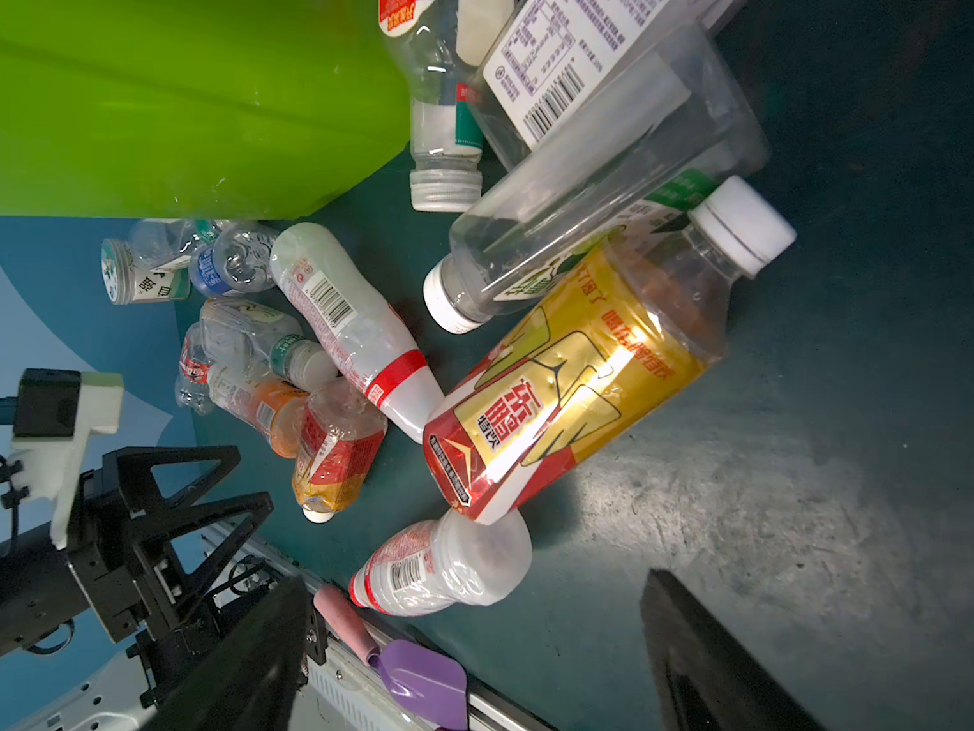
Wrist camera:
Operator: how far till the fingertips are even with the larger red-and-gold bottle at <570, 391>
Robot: 0.085 metres.
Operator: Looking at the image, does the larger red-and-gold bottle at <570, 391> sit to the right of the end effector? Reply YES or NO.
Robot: YES.
